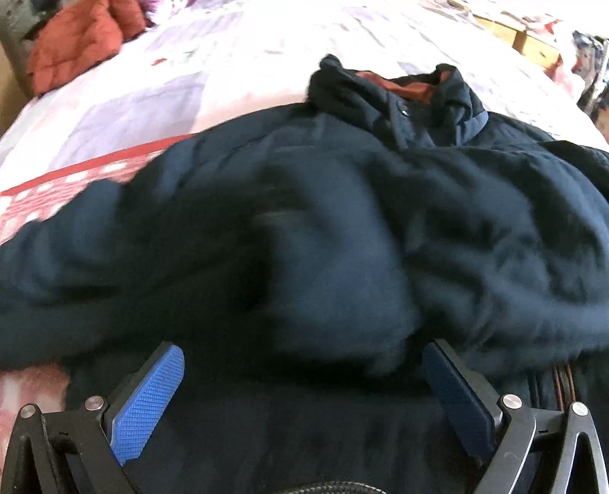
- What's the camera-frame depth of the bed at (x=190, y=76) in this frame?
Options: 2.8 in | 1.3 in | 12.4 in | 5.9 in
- 12.4 in
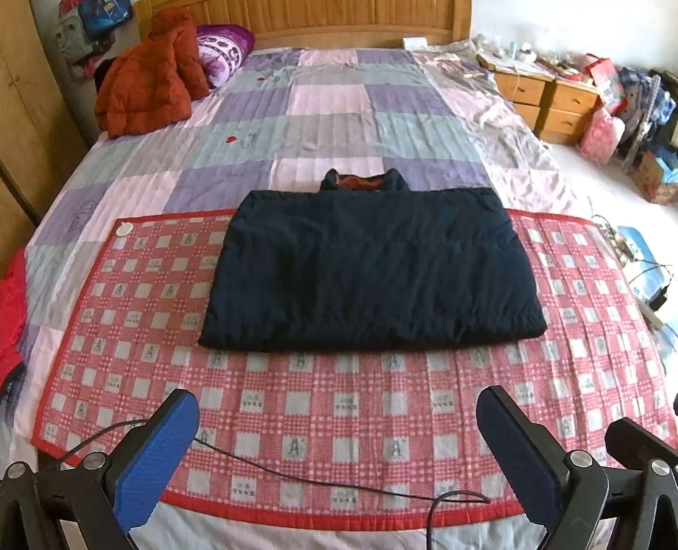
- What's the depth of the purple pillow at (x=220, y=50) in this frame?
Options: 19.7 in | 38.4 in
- 38.4 in
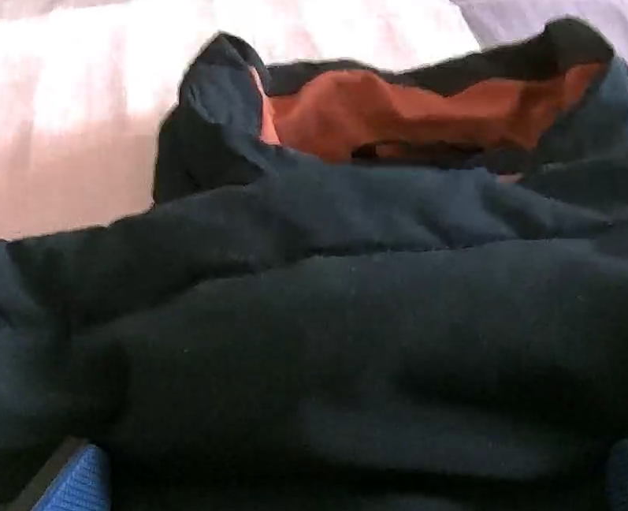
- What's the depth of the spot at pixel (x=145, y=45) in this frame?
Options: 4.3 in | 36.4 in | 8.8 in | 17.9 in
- 8.8 in
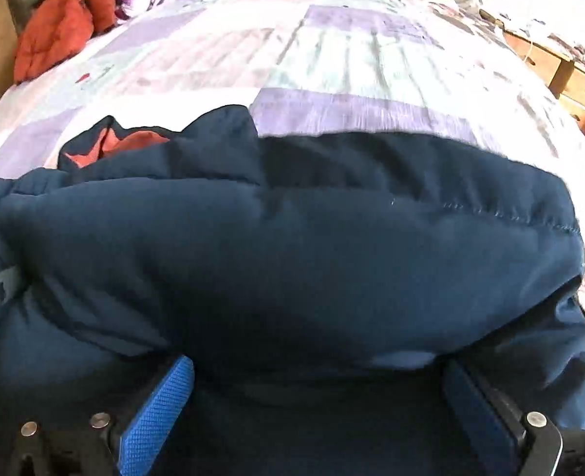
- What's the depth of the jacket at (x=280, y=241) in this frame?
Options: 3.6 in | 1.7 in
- 3.6 in
